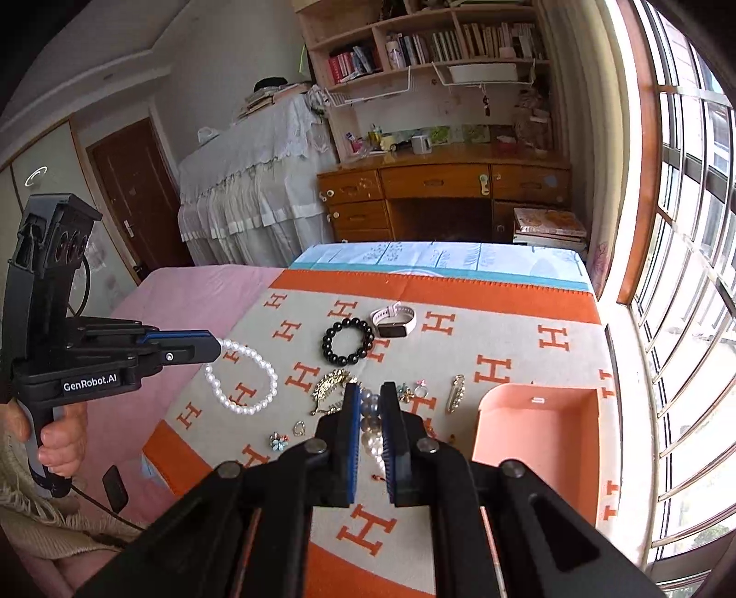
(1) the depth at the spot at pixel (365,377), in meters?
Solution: 0.371 m.
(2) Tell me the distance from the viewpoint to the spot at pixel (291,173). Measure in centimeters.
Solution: 131.0 cm.
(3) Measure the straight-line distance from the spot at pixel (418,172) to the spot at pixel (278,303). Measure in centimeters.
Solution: 88.4 cm.
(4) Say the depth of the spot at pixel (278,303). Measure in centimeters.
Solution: 56.5 cm.
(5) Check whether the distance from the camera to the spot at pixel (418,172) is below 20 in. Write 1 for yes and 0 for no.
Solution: 0
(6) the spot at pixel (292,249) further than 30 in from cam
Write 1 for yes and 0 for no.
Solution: 1
